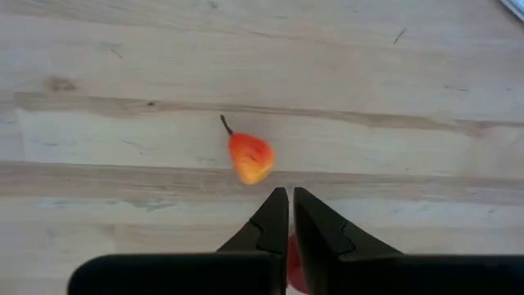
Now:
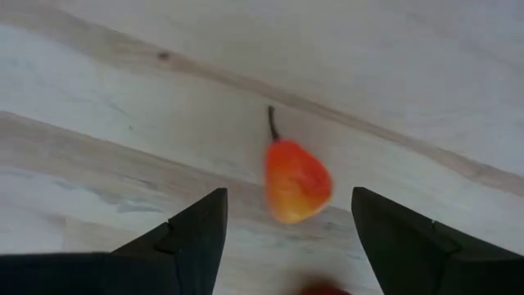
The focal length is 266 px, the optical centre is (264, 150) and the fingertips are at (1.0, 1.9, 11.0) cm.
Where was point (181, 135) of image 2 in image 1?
[174, 149]
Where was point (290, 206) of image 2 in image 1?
[248, 171]
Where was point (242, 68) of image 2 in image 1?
[200, 97]
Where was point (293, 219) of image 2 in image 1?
[252, 178]
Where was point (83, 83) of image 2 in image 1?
[107, 133]
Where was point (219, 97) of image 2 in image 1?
[191, 119]
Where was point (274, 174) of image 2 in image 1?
[235, 155]
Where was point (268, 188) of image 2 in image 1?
[233, 164]
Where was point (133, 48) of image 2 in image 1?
[132, 104]
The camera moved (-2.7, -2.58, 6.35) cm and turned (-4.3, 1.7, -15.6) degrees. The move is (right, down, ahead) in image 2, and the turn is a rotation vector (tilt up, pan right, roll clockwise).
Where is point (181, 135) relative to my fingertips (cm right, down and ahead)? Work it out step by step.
Match in image 1: (174, 149)
Lens distortion: small
Corrected for the turn = (174, 149) rotated by (4.3, -1.7, 15.6) degrees = (171, 103)
Shift in y = 103 - 135 = -32 px
Pixels from centre = 103 - 150 = -47 px
Depth = (focal length * move down - pixels from centre * move ahead) / shift = (266 * (-2.58) - (-47) * 6.35) / (-32) = (-686.28 - (-298.45)) / (-32) = -387.83 / (-32) = 12.1 cm
Right of the camera = (x - centre x) * depth / focal length = (181 - 264) * 12.1 / 266 = -3.8 cm
Down from the camera = (y - centre y) * depth / focal length = (135 - 150) * 12.1 / 266 = -0.7 cm
From the fingertips = (right, down, depth) - fingertips = (-3.8, -0.7, 12.1) - (1.0, 1.9, 11.0) = (-4.8, -2.6, 1.1) cm
Would closing now pinch that exact spot? no
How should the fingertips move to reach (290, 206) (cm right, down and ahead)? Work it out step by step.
Match in image 1: (248, 171)
Lens distortion: small
Corrected for the turn = (248, 171) rotated by (4.3, -1.7, 15.6) degrees = (238, 145)
Shift in y = 145 - 206 = -61 px
Pixels from centre = 145 - 150 = -5 px
Depth = (focal length * move down - pixels from centre * move ahead) / shift = (266 * (-2.58) - (-5) * 6.35) / (-61) = (-686.28 - (-31.75)) / (-61) = -654.53 / (-61) = 10.7 cm
Right of the camera = (x - centre x) * depth / focal length = (290 - 264) * 10.7 / 266 = 1.0 cm
Down from the camera = (y - centre y) * depth / focal length = (206 - 150) * 10.7 / 266 = 2.3 cm
From the fingertips = (right, down, depth) - fingertips = (1.0, 2.3, 10.7) - (1.0, 1.9, 11.0) = (0.0, 0.4, -0.3) cm
Would closing now pinch that exact spot? yes
